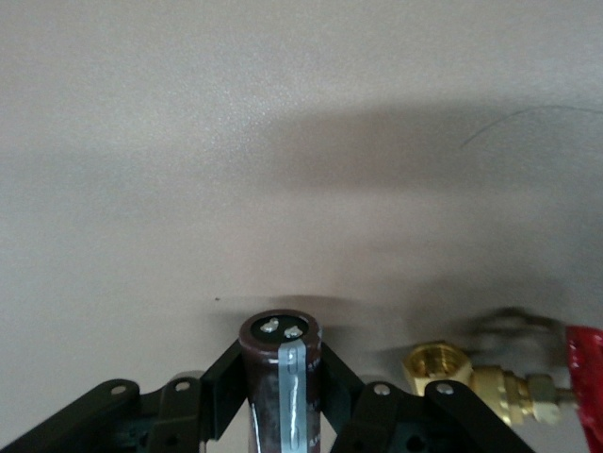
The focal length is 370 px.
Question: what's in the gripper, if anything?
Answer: a dark brown cylindrical capacitor

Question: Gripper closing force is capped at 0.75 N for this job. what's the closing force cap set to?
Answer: The closing force cap is 0.75 N.

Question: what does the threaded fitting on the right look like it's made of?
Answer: It looks like brass.

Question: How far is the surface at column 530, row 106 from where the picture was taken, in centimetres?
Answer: The camera is 13.0cm from the surface at column 530, row 106.

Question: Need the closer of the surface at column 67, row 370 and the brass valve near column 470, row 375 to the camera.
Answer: Pretty sure it's the brass valve near column 470, row 375.

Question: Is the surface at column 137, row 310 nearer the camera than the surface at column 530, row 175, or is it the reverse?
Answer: It's the surface at column 530, row 175.

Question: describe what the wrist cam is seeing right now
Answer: Black gripper jaws are around a dark brown cylindrical capacitor over a plain light grey surface, with a brass fitting and something red at the right edge.

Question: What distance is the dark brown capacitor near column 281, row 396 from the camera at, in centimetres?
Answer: Around 12.8cm.

